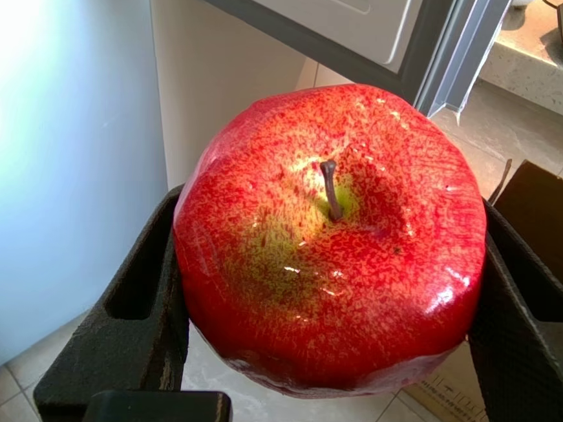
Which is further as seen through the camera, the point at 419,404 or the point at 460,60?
the point at 419,404

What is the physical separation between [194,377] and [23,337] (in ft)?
1.318

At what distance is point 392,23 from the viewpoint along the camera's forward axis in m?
0.357

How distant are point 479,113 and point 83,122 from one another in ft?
6.293

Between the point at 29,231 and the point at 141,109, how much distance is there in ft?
1.052

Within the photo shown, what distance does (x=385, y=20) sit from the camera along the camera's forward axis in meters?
0.359

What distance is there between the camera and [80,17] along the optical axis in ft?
2.173

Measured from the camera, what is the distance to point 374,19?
365 millimetres

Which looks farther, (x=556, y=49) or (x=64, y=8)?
(x=64, y=8)

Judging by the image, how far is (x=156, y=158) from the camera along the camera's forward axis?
95.9 cm

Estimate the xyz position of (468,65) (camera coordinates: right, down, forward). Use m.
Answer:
(0.167, -0.130, 0.369)

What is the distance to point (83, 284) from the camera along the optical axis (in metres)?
1.014

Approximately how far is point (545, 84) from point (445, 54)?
0.144 metres

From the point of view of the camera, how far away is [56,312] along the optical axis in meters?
0.998

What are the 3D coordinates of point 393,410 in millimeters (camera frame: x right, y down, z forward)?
(280, 496, 1036)

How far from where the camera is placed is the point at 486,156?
1836mm

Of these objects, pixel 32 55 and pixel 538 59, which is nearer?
pixel 538 59
